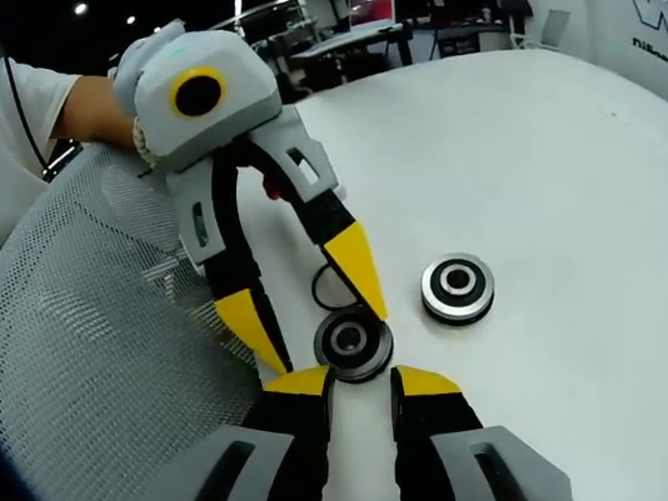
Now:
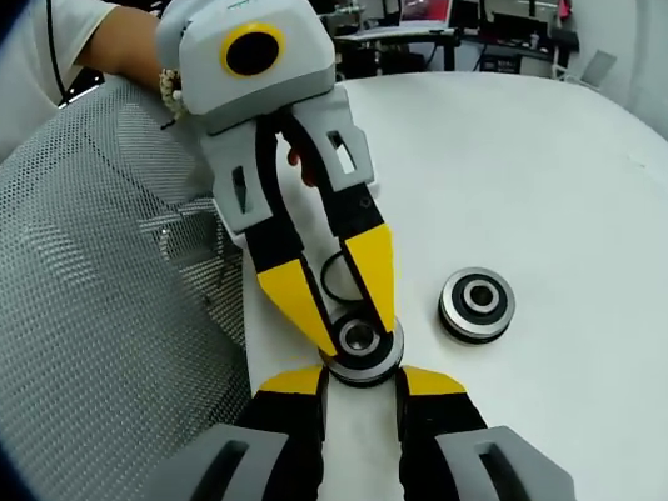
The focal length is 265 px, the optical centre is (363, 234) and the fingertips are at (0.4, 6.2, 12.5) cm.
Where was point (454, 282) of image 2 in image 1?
[432, 271]
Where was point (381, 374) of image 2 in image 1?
[373, 368]
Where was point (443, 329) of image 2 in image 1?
[427, 315]
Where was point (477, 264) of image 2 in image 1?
[451, 250]
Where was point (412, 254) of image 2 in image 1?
[390, 250]
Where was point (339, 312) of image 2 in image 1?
[330, 319]
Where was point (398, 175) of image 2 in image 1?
[366, 177]
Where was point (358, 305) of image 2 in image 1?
[346, 309]
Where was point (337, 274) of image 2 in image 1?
[325, 282]
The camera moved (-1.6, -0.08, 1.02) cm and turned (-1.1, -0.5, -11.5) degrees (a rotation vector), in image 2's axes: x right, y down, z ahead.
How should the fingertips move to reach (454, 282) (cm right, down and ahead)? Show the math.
In image 1: (432, 271)
Lens distortion: too large to triangulate
Estimated depth ≈ 13.5 cm
Right of the camera ≈ 4.9 cm
Down from the camera ≈ 2.6 cm
From the fingertips = (right, down, depth) − fingertips = (4.9, 2.6, 13.5) − (0.4, 6.2, 12.5) = (4.5, -3.6, 1.0) cm
Between the fingers? no
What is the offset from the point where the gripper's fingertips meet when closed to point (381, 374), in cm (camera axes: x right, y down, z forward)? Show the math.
In image 1: (373, 368)
Lens distortion: too large to triangulate
Estimated depth ≈ 11.0 cm
Right of the camera ≈ 0.8 cm
Down from the camera ≈ 6.4 cm
From the fingertips = (right, down, depth) − fingertips = (0.8, 6.4, 11.0) − (0.4, 6.2, 12.5) = (0.4, 0.2, -1.5) cm
Between the fingers? yes
